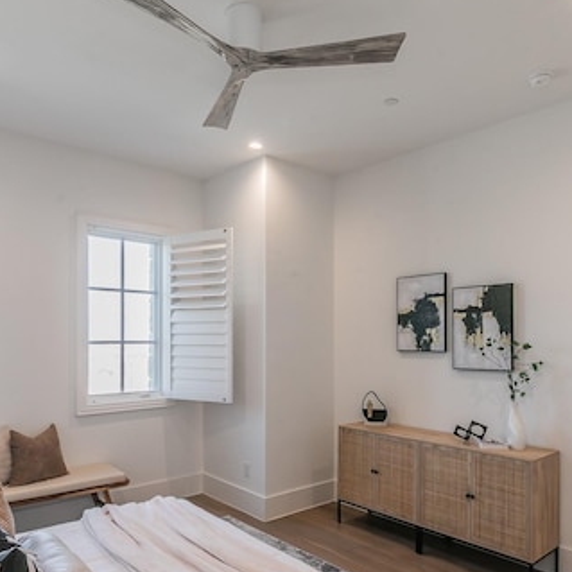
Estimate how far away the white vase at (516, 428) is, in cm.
309.0
